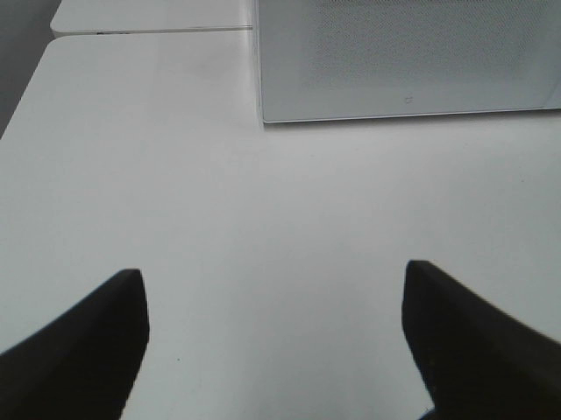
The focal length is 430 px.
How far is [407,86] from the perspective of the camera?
503 millimetres

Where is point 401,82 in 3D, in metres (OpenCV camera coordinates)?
(0.141, -0.124, 0.498)

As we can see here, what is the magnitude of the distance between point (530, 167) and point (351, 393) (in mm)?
329

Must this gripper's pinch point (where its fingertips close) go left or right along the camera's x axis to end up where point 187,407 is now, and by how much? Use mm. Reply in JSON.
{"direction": "left", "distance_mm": 70}

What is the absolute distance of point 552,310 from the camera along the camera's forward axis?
37.9 centimetres

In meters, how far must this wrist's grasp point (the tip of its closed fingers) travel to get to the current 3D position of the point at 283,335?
0.262

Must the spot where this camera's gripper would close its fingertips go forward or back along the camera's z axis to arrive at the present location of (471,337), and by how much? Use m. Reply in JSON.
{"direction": "back", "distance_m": 0.035}

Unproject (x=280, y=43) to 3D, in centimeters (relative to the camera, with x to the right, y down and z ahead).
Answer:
(0.1, -15.1, 44.2)

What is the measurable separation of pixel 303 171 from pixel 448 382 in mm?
399

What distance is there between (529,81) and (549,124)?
66 mm

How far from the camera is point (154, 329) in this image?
0.372 m

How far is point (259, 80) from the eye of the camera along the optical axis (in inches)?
18.70

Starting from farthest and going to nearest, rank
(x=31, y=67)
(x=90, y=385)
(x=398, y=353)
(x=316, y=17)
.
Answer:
(x=31, y=67) → (x=316, y=17) → (x=398, y=353) → (x=90, y=385)

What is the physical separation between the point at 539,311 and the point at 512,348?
1.191ft

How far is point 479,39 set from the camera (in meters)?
0.462

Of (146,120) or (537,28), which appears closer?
(537,28)

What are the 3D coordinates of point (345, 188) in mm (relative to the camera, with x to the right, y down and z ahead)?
(73, -3, 473)

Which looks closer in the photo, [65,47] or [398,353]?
[398,353]

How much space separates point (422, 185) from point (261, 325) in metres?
0.233

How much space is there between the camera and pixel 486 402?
0.080m

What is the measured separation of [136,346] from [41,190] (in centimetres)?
43.1

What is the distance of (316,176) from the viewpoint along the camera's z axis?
0.485 meters

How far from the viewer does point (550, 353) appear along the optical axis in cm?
7.4

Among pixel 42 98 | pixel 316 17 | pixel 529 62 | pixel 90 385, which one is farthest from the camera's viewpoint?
pixel 42 98

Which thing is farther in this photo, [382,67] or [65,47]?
[65,47]

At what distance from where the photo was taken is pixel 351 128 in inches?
21.19

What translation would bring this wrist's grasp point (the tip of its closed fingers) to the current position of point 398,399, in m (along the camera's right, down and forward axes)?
(0.091, 0.128, 0.212)
